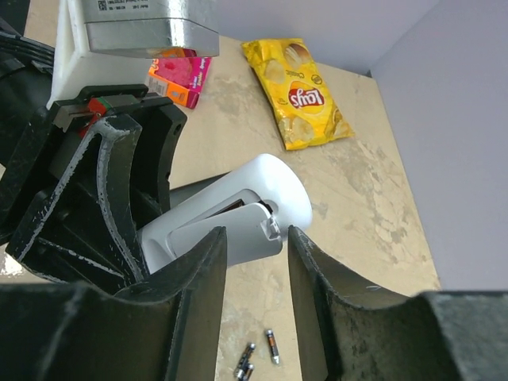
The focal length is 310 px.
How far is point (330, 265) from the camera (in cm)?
9.5
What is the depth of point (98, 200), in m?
0.146
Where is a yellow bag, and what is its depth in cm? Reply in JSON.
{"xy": [309, 118], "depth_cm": 57.5}
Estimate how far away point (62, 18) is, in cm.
11.1
